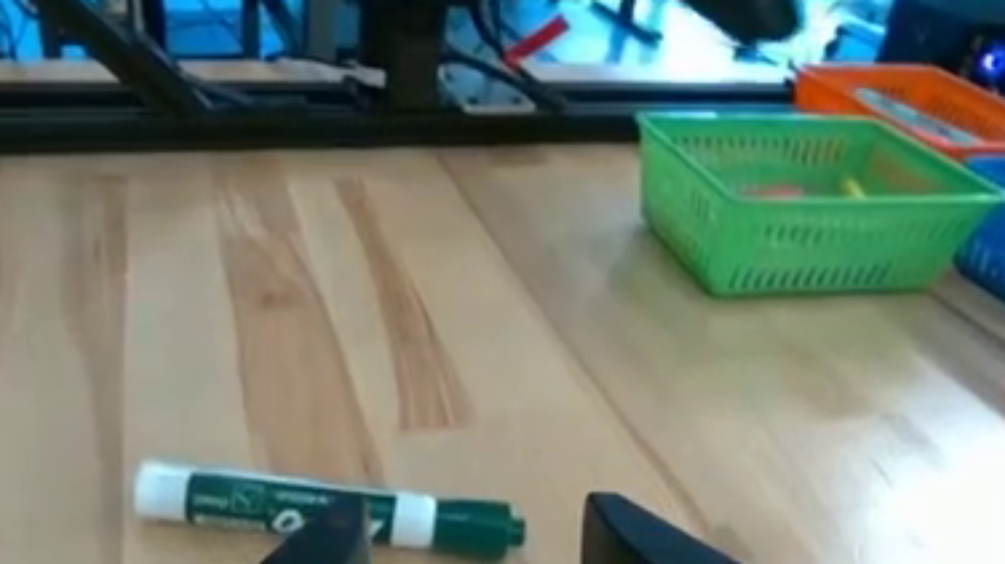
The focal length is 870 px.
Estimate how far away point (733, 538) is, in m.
0.29
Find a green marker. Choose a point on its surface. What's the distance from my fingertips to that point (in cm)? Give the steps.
Where the fingertips would meet: pixel (494, 538), depth ≈ 10.9 cm
Green marker: pixel (204, 495), depth ≈ 26.8 cm
Ahead = object depth - fingertip depth = 26.8 - 10.9 = 15.9 cm
Right of the fingertips ≈ -7.4 cm
Down from the fingertips ≈ 1.4 cm
Distance = √(ahead² + right² + down²) = √(15.9² + (-7.4)² + 1.4²) = 17.6 cm
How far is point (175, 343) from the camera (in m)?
0.35
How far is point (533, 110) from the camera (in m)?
0.56
